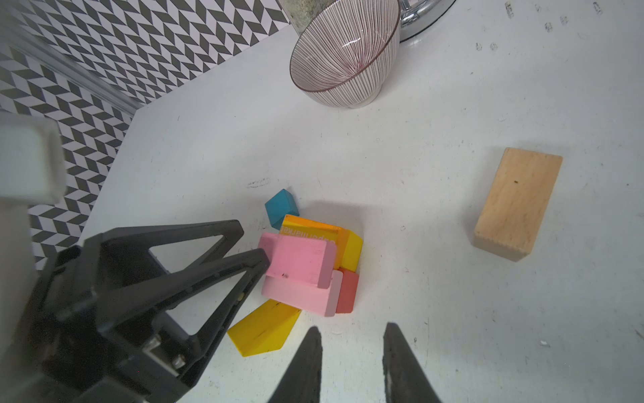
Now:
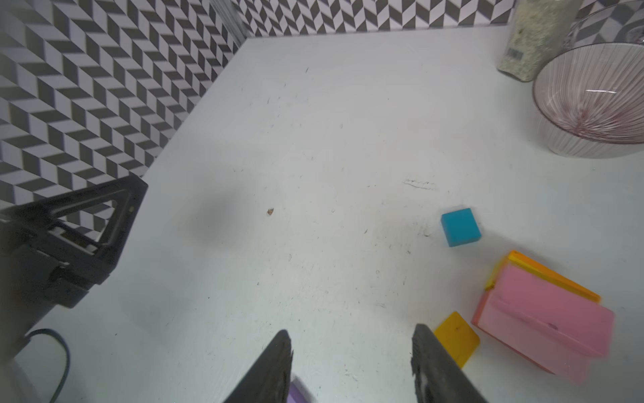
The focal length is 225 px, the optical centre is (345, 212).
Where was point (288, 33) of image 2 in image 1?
[167, 91]
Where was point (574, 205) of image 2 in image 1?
[368, 148]
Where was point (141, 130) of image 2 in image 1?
[56, 231]
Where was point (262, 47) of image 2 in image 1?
[148, 112]
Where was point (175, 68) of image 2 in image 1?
[76, 162]
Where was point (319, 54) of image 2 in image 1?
[187, 99]
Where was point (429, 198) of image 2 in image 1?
[265, 193]
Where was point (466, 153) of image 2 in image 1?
[290, 139]
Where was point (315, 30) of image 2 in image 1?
[185, 80]
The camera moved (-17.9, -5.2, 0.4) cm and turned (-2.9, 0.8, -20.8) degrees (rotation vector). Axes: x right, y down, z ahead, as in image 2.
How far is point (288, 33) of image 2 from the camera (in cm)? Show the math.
In image 1: (167, 91)
Lens distortion: small, but non-square pixels can throw off triangulation
Estimated depth ≈ 51.5 cm
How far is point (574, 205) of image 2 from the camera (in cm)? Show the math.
In image 1: (368, 148)
Lens distortion: small
Without the rotation = (368, 148) rotated by (2.9, -0.8, 20.8) degrees = (389, 148)
Disparity in x = 389 - 574 = -185 px
Pixels from centre = 389 - 345 = 44 px
Depth = (focal length · move right - pixels from centre · move ahead) / disparity = (225 · (-17.9) - 44 · 0.4) / (-185) = (-4027.5 - 17.6) / (-185) = -4045.1 / (-185) = 21.9 cm
